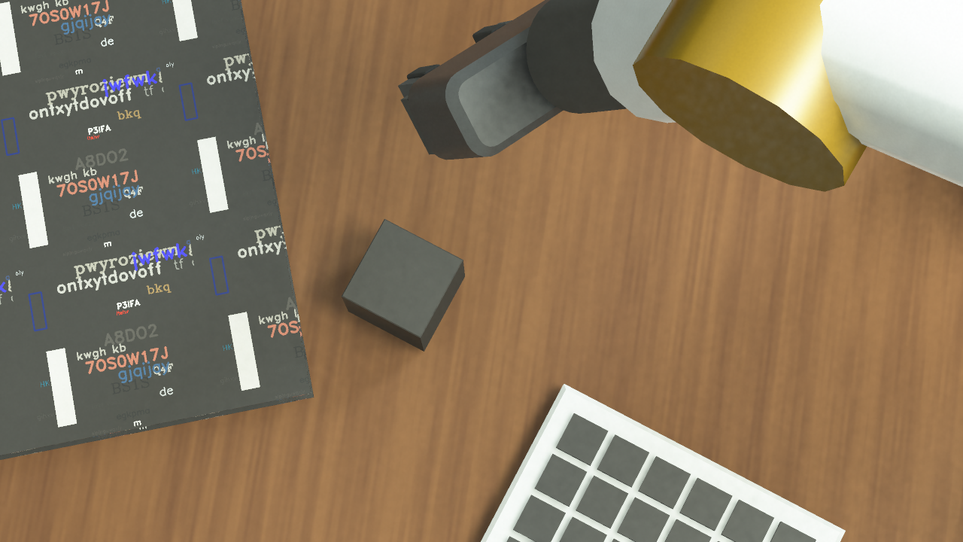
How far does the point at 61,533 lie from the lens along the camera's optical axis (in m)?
0.817

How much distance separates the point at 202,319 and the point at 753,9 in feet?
1.204

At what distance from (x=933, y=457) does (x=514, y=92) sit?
283 millimetres

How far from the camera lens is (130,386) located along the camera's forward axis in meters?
0.815

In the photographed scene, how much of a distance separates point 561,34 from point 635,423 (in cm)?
23.4

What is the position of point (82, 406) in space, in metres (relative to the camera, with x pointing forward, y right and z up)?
(0.814, -0.166, -0.056)

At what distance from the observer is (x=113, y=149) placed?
0.835m

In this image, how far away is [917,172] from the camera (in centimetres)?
84.2

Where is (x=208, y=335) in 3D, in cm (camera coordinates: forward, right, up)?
(81.9, -11.4, -2.7)

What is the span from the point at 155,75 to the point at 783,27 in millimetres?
393

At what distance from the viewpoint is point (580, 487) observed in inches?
31.66

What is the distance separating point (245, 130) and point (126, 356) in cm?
10.8

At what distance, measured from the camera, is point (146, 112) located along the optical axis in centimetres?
83.8

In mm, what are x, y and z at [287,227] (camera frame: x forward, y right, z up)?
(841, -83, 19)

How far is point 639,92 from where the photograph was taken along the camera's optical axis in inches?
23.20

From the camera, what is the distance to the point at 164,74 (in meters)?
0.841

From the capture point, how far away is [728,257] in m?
0.836

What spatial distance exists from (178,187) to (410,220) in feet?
0.326
